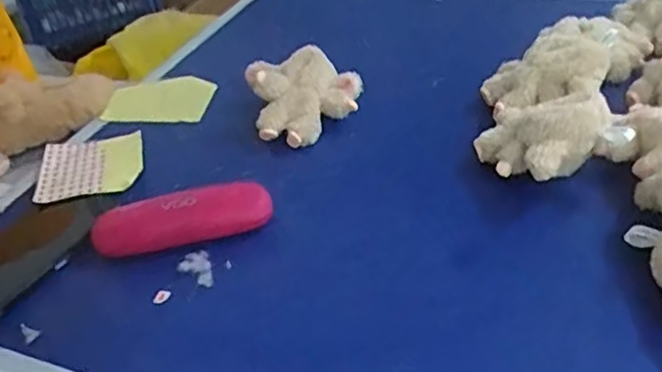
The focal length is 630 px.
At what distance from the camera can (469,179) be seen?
57.9 centimetres

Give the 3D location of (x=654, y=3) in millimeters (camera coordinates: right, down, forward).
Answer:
(378, -213, 741)

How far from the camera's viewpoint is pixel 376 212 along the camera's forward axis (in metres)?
0.565

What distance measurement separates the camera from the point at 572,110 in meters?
0.532

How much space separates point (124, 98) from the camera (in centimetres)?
74.7

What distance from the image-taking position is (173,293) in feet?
1.658

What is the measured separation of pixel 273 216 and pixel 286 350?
137 mm

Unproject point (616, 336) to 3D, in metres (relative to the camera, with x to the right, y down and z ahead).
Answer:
(0.193, 0.102, 0.428)

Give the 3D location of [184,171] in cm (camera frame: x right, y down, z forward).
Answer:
(-14.6, -1.5, 62.9)

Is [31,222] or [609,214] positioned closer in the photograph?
[609,214]

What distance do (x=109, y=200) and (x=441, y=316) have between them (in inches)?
12.76

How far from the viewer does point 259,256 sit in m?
0.527

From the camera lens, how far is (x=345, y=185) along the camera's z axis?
595mm

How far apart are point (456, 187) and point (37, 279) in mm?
367

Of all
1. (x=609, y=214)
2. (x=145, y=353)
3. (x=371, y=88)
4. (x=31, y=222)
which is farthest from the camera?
(x=371, y=88)

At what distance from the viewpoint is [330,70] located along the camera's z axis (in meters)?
0.684

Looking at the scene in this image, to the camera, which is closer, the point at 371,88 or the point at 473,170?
the point at 473,170

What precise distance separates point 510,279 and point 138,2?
5.858 ft

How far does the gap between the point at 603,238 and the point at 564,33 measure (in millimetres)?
261

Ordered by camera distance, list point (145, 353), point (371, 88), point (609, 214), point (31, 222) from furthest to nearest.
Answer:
1. point (371, 88)
2. point (31, 222)
3. point (609, 214)
4. point (145, 353)

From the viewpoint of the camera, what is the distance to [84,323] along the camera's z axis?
1.589 ft

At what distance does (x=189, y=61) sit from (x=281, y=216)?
1.304 feet

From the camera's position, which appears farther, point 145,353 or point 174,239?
point 174,239
